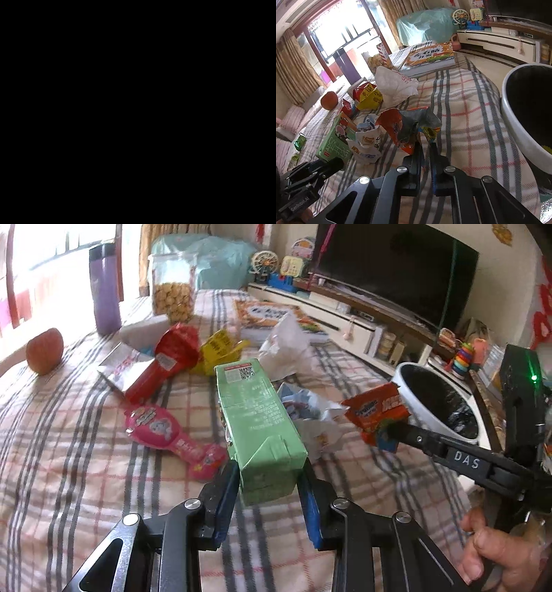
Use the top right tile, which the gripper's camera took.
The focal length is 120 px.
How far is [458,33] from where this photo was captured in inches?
55.70

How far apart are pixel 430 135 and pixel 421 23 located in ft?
6.416

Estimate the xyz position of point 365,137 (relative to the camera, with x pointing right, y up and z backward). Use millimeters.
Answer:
(-63, -32, -149)

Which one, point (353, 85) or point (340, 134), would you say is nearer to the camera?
point (340, 134)

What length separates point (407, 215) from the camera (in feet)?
0.321

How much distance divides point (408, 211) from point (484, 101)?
0.161 meters

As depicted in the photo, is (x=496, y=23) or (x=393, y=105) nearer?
(x=393, y=105)

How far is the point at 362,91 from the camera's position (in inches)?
10.58

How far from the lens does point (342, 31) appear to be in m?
2.655

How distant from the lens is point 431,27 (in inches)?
56.05

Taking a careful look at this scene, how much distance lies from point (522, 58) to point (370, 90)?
4.411 ft

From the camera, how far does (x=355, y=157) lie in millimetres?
155

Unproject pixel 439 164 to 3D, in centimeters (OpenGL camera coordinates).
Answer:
(1.8, -3.9, -8.2)

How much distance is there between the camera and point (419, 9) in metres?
1.920

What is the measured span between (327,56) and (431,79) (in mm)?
4084

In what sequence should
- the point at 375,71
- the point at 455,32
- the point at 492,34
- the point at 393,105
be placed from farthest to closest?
the point at 455,32 > the point at 492,34 > the point at 375,71 > the point at 393,105

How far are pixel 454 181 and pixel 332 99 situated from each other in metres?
0.570

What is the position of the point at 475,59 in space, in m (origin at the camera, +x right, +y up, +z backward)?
(0.734, 0.651, -1.260)

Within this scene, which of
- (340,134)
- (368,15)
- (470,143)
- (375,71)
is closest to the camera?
(470,143)

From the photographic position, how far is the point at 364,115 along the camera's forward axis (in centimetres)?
27.6

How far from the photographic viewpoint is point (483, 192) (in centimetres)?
5.2

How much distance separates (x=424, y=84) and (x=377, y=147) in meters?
0.155

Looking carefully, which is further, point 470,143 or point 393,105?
point 393,105
